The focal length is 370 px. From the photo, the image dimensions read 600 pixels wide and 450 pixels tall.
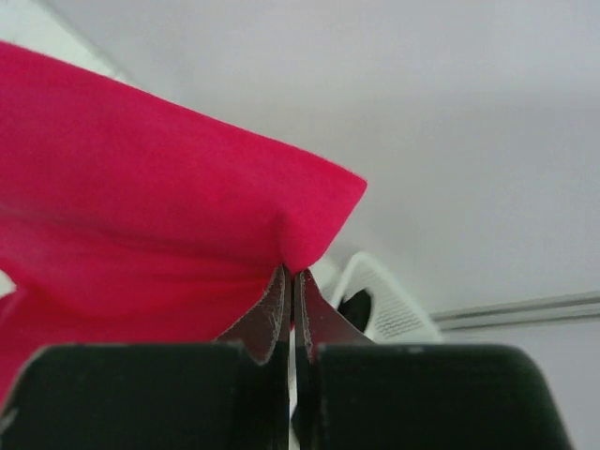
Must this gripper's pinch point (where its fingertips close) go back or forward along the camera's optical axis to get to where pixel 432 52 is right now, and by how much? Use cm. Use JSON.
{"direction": "forward", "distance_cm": 20.7}

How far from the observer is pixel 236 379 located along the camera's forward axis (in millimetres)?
35

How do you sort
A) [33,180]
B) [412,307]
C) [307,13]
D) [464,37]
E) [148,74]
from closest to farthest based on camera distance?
[33,180]
[464,37]
[307,13]
[148,74]
[412,307]

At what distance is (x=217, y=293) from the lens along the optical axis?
7.01 inches

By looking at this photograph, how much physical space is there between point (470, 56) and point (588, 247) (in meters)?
0.292

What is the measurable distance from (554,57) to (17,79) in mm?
399

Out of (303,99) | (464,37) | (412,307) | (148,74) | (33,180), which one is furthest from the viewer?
(412,307)

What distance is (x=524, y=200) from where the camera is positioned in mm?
437

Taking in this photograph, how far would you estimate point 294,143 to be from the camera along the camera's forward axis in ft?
1.669

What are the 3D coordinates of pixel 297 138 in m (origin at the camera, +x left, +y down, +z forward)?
(0.001, -0.119, 0.499)

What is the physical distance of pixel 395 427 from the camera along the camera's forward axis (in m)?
0.030

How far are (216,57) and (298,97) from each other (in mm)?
115

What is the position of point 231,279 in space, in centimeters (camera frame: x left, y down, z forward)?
(3.3, 2.6, 17.7)

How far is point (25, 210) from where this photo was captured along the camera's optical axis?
0.574 feet

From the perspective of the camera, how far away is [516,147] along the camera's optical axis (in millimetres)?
394

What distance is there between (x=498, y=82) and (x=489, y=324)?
413 mm

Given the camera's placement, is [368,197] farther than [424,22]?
Yes

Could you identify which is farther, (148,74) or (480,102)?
(148,74)

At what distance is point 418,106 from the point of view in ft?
1.318

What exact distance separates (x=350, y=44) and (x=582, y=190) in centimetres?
30.2

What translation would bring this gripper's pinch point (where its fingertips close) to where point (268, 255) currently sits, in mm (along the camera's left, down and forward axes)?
(11, -7, 16)

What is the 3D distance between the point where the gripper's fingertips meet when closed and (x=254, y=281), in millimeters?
32

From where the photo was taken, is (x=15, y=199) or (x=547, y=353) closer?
(x=15, y=199)

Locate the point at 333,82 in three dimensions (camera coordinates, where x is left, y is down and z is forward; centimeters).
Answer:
(-4.0, -16.4, 42.0)

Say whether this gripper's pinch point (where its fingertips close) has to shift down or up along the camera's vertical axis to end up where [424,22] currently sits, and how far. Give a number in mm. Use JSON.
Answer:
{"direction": "up", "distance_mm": 211}

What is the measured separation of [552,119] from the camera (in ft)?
1.185

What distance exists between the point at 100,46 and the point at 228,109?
0.203 metres
